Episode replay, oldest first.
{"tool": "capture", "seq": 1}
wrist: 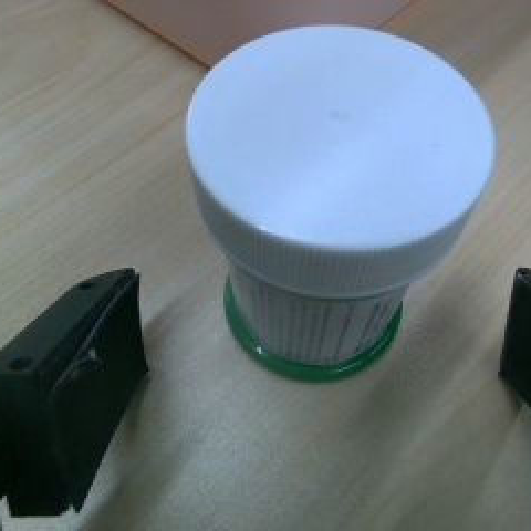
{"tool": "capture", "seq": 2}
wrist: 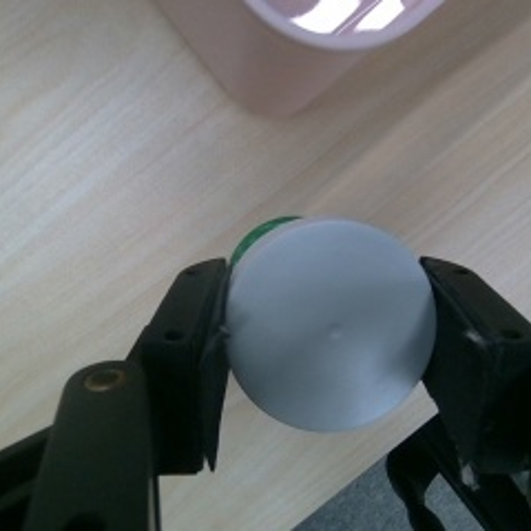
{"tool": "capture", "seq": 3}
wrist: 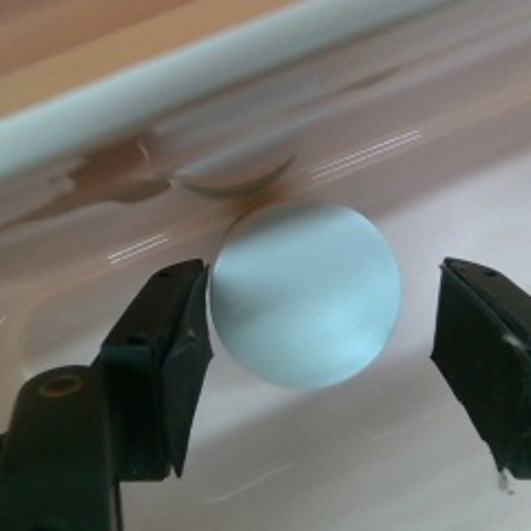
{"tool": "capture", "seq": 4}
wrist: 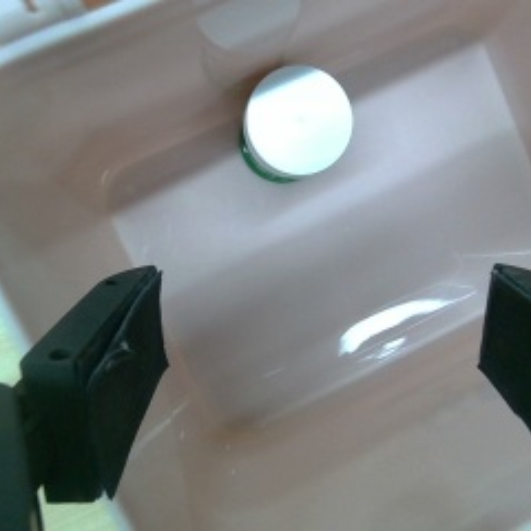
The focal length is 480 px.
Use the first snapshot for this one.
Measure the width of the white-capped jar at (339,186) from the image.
The white-capped jar at (339,186) is roughly 0.038 m across.
